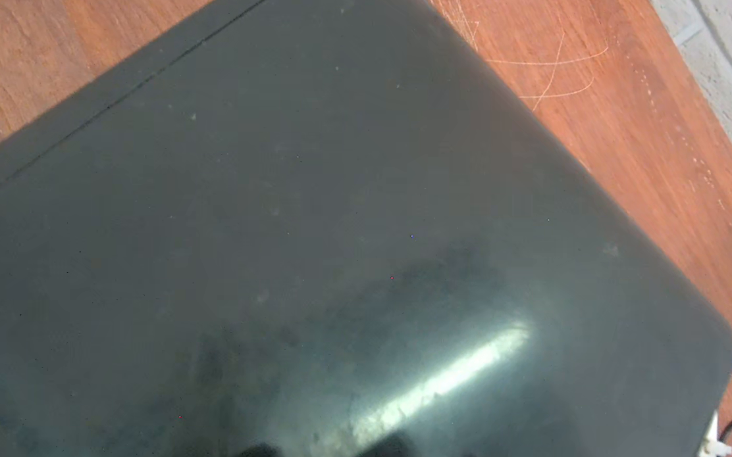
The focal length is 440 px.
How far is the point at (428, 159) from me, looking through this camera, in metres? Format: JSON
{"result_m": 0.131}
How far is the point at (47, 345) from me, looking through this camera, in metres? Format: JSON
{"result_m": 0.091}
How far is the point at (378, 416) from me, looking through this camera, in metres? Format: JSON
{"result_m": 0.101}
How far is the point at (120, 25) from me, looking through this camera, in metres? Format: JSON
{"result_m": 0.311}
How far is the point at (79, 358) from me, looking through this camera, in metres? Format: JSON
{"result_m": 0.092}
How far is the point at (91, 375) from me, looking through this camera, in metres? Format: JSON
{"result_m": 0.091}
